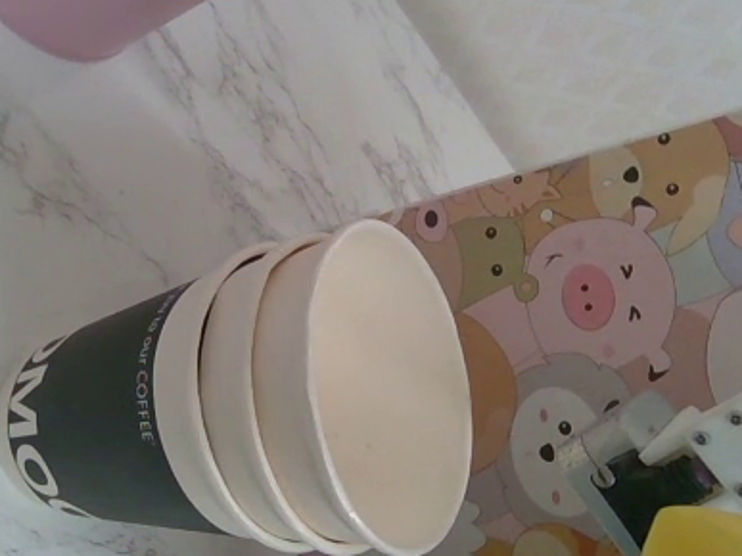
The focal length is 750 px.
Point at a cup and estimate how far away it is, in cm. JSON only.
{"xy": [363, 395], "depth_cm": 22.7}
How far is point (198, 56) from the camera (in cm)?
39.0
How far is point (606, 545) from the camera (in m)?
0.285
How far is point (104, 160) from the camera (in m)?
0.324
